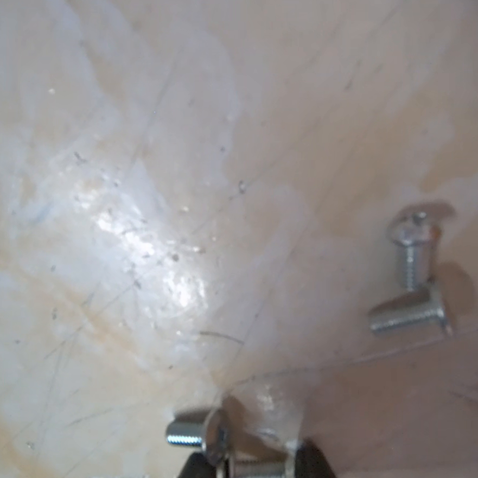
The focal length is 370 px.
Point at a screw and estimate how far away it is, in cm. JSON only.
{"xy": [415, 233], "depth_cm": 7.1}
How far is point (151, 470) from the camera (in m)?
0.106
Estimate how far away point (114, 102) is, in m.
0.071
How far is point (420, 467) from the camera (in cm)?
9.3
